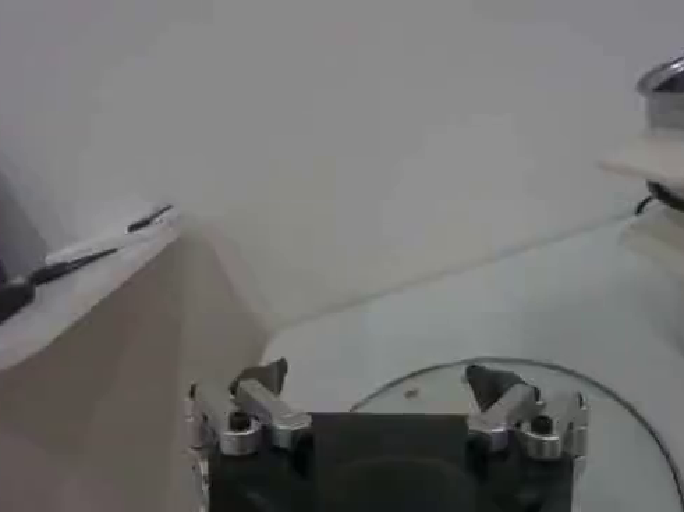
Seen from the camera, the spot at column 460, row 139 lies at a depth of 60.0 cm.
Measured from the camera, the spot at column 307, row 306 sits behind the spot at column 401, row 113 by 11.6 cm.
The z-distance from the camera to the spot at column 510, row 348 is 46.3 cm.
The range from the camera to the spot at column 275, row 196 is 64.9 cm.
The distance of the spot at column 460, row 139 from the spot at column 401, row 113 is about 8.5 cm.
